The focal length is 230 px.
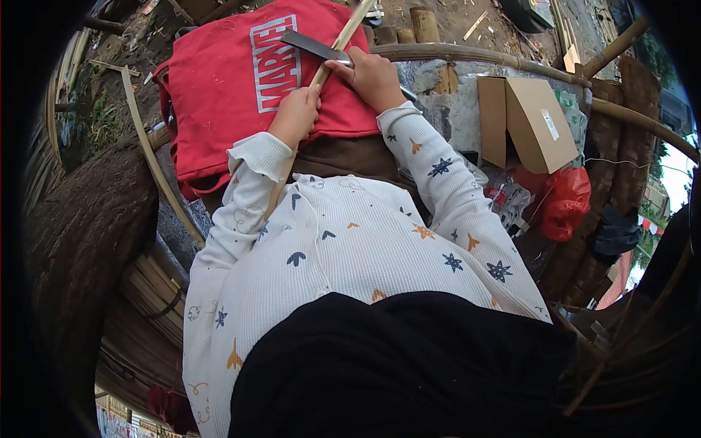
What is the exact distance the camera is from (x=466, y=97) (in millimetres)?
501

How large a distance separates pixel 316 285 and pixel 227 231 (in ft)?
0.567

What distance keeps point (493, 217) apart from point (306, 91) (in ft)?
1.116

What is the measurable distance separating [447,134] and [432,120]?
55 mm

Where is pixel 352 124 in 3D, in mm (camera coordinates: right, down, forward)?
(-21, -145, 332)

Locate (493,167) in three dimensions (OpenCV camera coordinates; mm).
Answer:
(453, -176, 691)

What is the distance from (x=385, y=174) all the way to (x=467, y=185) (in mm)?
150

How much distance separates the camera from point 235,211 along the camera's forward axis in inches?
10.40

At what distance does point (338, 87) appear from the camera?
0.308m

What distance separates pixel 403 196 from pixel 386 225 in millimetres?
122

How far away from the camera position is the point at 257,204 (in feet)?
0.920

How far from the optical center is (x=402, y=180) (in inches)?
17.70

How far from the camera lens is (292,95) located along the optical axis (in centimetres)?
27.3

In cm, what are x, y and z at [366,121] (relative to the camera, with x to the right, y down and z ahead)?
(0.2, -15.4, 34.1)

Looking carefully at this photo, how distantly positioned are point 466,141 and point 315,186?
494 mm

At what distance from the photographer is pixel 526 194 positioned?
2.177 feet

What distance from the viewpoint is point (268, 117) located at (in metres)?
0.301

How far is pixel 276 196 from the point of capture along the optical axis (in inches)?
12.76
